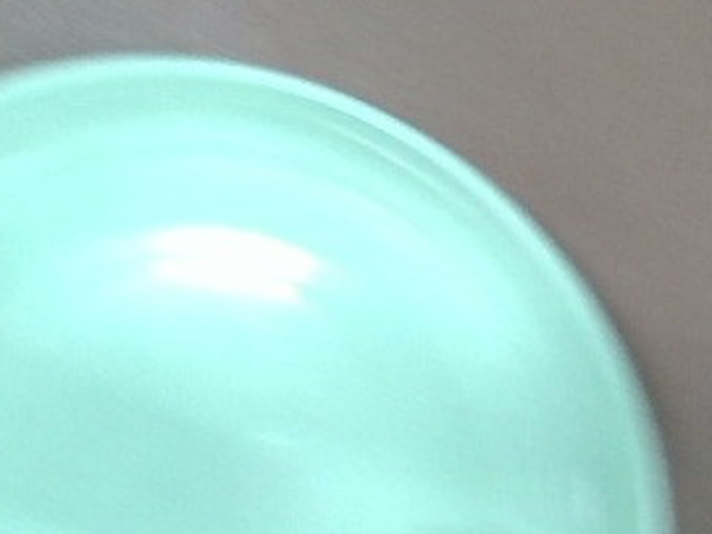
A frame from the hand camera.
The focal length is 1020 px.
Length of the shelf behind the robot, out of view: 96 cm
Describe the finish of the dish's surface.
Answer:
smooth and glossy
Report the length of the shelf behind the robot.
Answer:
The shelf behind the robot is 96 cm long.
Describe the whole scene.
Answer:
A shiny, pale mint-green round dish, like a plate or shallow bowl, fills most of the view and is cut off at the left and bottom edges. It lies on a plain grey-brown surface. The picture is somewhat blurry, and a bright white glare shows on the dish.
Can you tell how far the spot at (487, 235) is from the camera? (in mm) Leave out the unit.
Answer:
201
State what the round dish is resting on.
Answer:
The round dish is on a plain grey-brown surface.
Say the depth of the pale green plate located at (116, 453). (in mm) Leave out the unit.
Answer:
225
